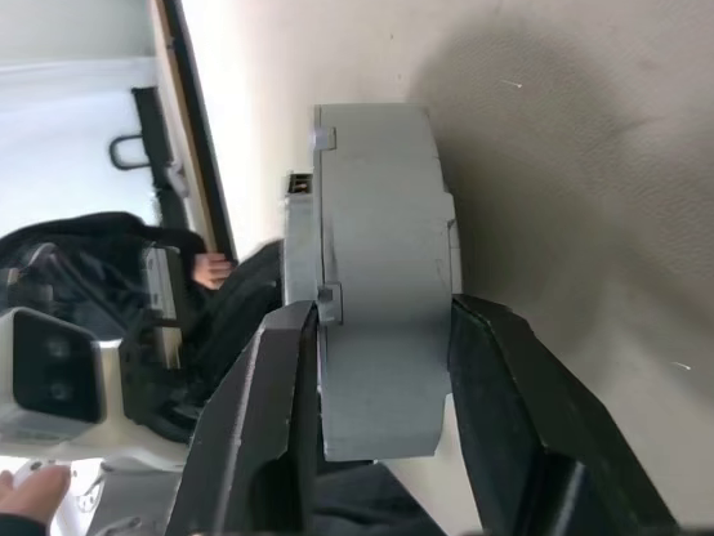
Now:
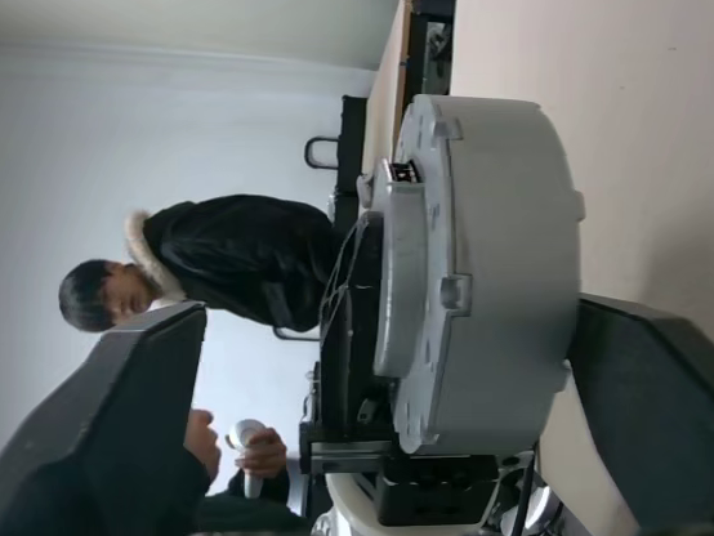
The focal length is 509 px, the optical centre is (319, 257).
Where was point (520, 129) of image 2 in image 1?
moved
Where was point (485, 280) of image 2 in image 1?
moved
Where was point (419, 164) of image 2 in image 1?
moved
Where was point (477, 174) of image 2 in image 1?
moved
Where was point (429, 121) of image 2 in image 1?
moved
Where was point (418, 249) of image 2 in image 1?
moved
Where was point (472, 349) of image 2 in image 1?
moved
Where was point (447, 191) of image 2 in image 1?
moved
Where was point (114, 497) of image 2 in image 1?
on the gripper
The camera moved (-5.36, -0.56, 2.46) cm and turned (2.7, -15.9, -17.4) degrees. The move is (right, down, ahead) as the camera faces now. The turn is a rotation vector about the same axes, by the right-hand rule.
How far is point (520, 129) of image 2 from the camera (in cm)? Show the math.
Match in image 1: it moved, so can't triangulate
Depth ≈ 9.7 cm
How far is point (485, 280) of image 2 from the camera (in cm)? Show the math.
Match in image 1: it moved, so can't triangulate
Depth ≈ 8.4 cm
